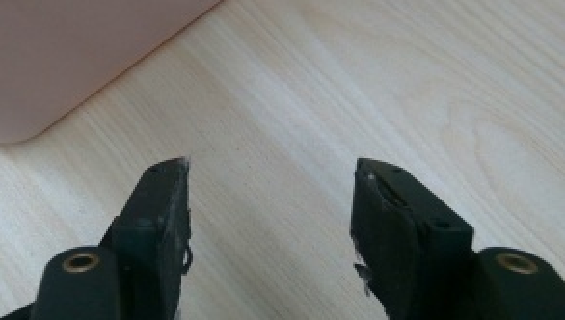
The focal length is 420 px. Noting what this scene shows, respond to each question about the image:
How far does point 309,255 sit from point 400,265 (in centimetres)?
7.4

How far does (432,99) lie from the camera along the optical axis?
0.594ft

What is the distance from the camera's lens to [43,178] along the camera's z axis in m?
0.149

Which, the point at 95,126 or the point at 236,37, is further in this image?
the point at 236,37

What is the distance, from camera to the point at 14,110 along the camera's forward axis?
131 millimetres

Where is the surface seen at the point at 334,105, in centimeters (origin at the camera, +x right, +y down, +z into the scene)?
(2.1, -2.2, 17.4)

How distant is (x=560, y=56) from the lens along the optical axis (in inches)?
7.73

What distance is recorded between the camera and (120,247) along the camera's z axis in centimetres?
7.0

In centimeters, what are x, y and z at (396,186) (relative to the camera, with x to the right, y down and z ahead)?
(2.3, 0.5, 9.0)

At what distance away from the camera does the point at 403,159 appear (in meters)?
0.171

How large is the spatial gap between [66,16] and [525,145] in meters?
0.176

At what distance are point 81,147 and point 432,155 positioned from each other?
137mm

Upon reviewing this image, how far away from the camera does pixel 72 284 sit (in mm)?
60

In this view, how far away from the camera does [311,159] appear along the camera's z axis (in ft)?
0.542

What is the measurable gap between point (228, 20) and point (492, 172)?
124 mm

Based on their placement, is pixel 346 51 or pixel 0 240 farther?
pixel 346 51

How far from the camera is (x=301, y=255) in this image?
6.01 inches

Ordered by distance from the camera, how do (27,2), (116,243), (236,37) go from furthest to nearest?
(236,37) > (27,2) > (116,243)

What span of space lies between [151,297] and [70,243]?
0.088 meters

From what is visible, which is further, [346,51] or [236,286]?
[346,51]

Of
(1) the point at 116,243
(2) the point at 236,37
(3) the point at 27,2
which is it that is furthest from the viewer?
(2) the point at 236,37

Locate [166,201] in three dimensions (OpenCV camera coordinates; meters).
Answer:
(-0.023, 0.008, 0.080)

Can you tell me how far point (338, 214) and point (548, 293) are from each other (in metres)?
0.095
